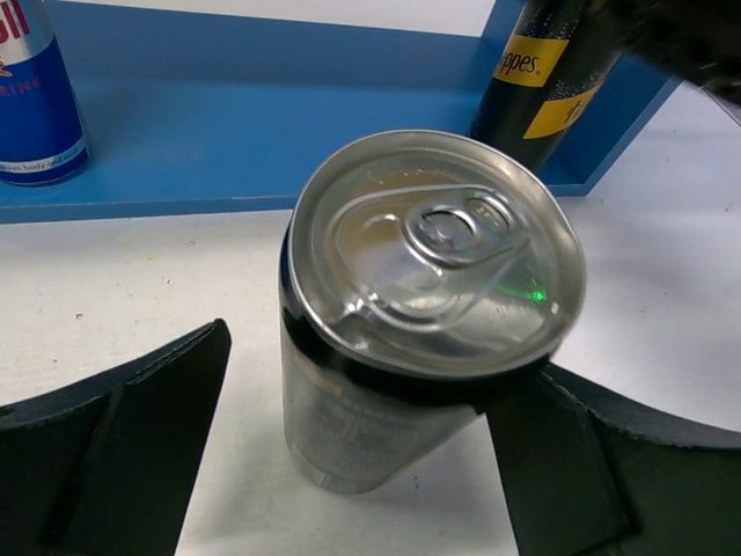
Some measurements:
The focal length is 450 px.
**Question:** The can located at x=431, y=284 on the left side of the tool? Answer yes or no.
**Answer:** No.

